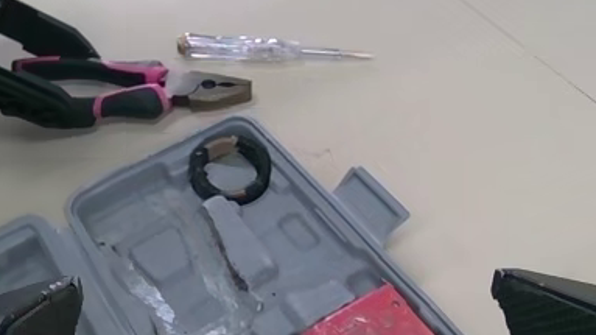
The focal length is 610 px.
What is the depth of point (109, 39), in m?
0.415
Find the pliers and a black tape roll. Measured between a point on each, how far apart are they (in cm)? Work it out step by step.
Pliers: pixel (151, 91), depth ≈ 36.8 cm
Black tape roll: pixel (227, 145), depth ≈ 34.0 cm
Offset in the image plane ≈ 5.9 cm
Depth offset = 36.8 − 34.0 = 2.8 cm
Straight-line distance = √(offset in the image plane² + depth offset²) = √(5.9² + 2.8²) = 6.5 cm
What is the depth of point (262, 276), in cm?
29.1
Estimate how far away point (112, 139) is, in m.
0.361
